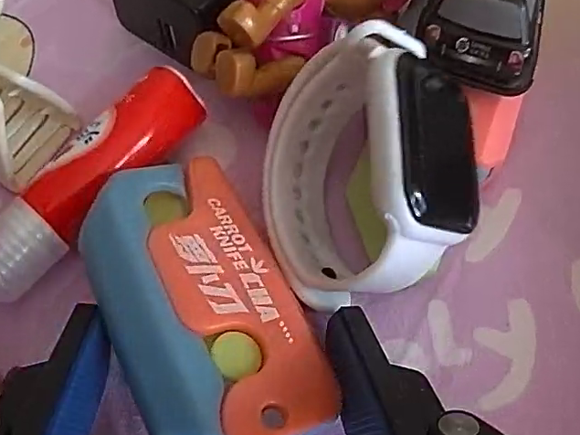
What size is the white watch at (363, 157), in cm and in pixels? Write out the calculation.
Physical size ≈ 5.7 cm
Edges: (329, 46), (404, 287)
Size in the image = √((404 − 329)² + (287 − 46)²) = 252 px
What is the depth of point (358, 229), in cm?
13.5
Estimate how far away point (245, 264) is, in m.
0.112
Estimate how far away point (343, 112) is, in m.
0.140
